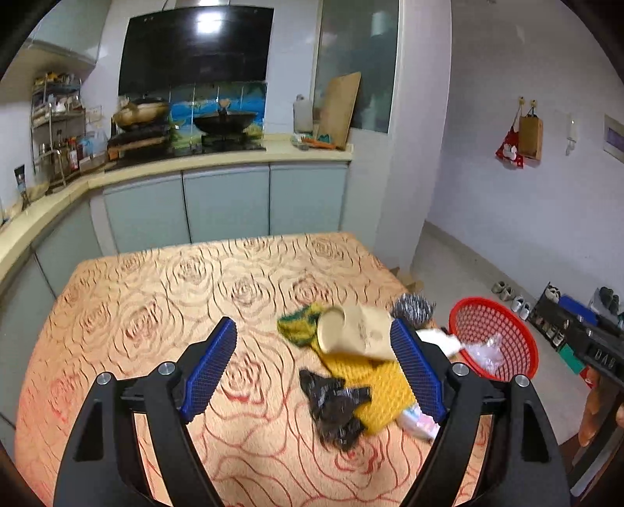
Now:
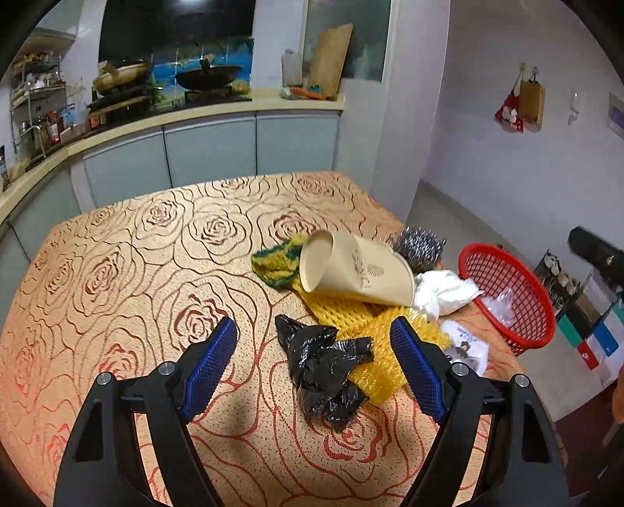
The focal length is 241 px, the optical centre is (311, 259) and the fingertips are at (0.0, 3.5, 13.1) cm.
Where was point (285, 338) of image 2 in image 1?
[307, 386]
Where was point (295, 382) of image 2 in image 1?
[314, 417]
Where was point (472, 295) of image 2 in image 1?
[455, 349]
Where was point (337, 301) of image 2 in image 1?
[346, 357]
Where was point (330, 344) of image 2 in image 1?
[340, 391]
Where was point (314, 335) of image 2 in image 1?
[329, 384]
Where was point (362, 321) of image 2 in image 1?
[364, 372]
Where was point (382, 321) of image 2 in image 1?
[379, 372]
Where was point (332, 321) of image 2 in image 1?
[342, 372]
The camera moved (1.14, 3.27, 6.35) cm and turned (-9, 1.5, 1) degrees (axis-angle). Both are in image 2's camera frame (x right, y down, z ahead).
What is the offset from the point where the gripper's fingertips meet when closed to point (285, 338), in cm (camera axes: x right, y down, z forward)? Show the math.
Same point in image 1: (307, 386)
Lens distortion: too large to triangulate
Depth by eye ≈ 17.6 cm
Right of the camera ≈ -2.0 cm
Down from the camera ≈ 6.0 cm
Offset = (right, down, depth) - fingertips = (-2.0, 6.0, 17.6) - (0.0, 3.5, 13.1) = (-2.0, 2.5, 4.5) cm
Is that point where the fingertips would close? no
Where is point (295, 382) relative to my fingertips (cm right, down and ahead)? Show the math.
Same point in image 1: (314, 417)
Lens distortion: too large to triangulate
Depth by eye ≈ 15.0 cm
Right of the camera ≈ -1.1 cm
Down from the camera ≈ 8.5 cm
Offset = (right, down, depth) - fingertips = (-1.1, 8.5, 15.0) - (0.0, 3.5, 13.1) = (-1.1, 5.0, 1.9) cm
Is that point where the fingertips would close? no
